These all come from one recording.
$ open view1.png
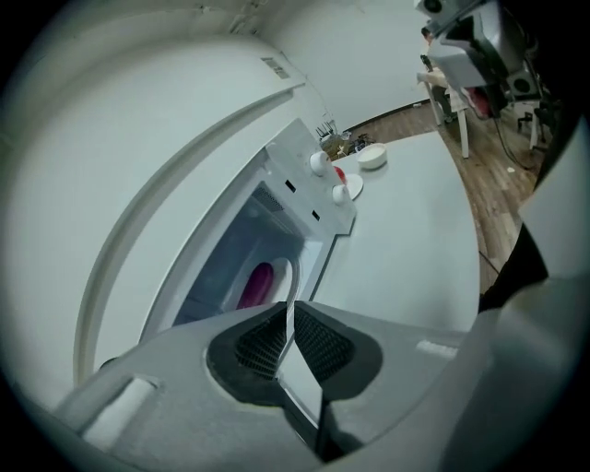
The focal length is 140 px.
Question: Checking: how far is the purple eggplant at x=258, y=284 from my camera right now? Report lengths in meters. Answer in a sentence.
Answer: The camera's distance to the purple eggplant at x=258, y=284 comes out to 0.284m.

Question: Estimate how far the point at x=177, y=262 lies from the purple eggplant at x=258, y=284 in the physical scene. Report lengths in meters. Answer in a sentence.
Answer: Measured in 3D, the distance from the purple eggplant at x=258, y=284 to the point at x=177, y=262 is 0.184m.

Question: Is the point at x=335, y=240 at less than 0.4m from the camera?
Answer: yes

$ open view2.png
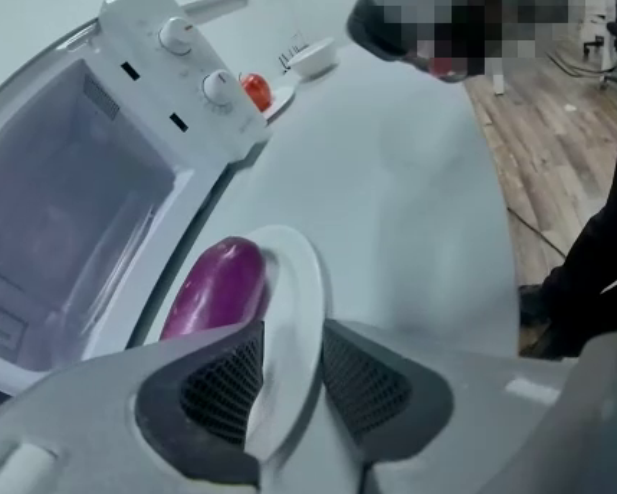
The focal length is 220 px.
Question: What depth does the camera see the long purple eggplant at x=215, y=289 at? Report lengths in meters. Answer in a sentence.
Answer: In camera coordinates, the long purple eggplant at x=215, y=289 has a depth of 0.127m.

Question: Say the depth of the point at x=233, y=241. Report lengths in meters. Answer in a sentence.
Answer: The estimated depth of the point at x=233, y=241 from the camera is 0.142m.

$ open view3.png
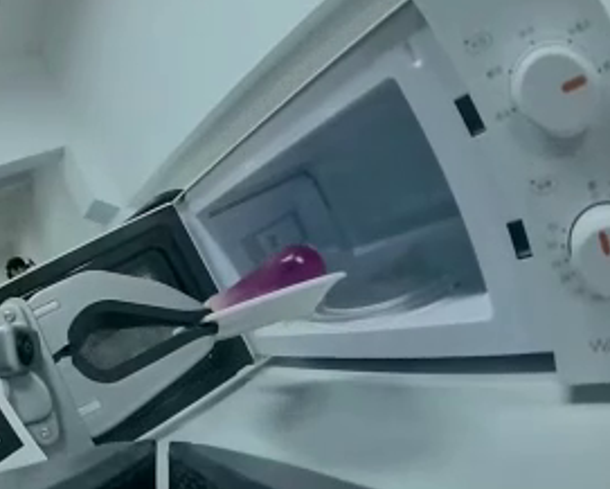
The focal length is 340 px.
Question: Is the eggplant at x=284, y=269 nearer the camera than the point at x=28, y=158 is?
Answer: yes

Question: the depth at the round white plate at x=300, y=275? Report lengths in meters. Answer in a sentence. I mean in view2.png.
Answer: Relative to the camera, the round white plate at x=300, y=275 sits at a depth of 0.144m.

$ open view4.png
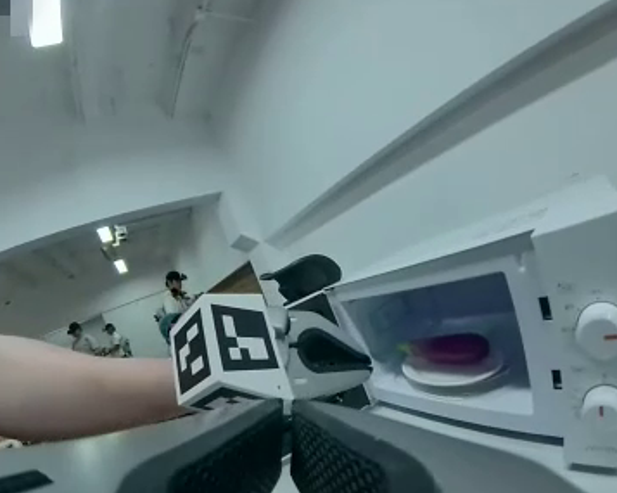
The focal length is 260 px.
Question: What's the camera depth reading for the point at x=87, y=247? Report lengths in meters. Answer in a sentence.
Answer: From the viewpoint of this photo, the point at x=87, y=247 is 3.626m away.

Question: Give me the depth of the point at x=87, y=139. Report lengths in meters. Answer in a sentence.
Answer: The distance from the camera to the point at x=87, y=139 is 1.958m.

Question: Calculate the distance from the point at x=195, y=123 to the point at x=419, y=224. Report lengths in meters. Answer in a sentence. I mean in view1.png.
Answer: The actual distance between the point at x=195, y=123 and the point at x=419, y=224 is close to 1.571m.

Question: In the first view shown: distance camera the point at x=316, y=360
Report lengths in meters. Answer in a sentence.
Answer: Looking through the camera, the point at x=316, y=360 is about 0.068m away.

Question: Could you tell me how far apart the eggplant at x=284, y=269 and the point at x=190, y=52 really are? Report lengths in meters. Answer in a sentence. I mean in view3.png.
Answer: distance from the eggplant at x=284, y=269 to the point at x=190, y=52 is roughly 1.625m

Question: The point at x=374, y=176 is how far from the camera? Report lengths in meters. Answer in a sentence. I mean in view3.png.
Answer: In camera coordinates, the point at x=374, y=176 has a depth of 0.544m.

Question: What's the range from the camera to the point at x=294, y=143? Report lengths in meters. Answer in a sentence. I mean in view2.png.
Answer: The z-distance from the camera to the point at x=294, y=143 is 0.247m.

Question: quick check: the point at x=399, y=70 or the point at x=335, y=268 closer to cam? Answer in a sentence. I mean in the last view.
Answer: Comparing how far the point at x=399, y=70 and the point at x=335, y=268 are from the camera, the nearer is the point at x=335, y=268.

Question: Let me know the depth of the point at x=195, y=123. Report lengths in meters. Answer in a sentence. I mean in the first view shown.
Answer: From the lens, the point at x=195, y=123 is about 0.866m away.

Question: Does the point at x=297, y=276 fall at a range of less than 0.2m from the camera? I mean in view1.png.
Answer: no

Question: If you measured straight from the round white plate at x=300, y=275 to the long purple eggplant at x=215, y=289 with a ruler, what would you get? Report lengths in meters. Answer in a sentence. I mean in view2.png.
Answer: The distance of the round white plate at x=300, y=275 from the long purple eggplant at x=215, y=289 is about 0.055m.

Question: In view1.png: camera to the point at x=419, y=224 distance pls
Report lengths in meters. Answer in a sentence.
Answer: The range from the camera to the point at x=419, y=224 is 0.214m.

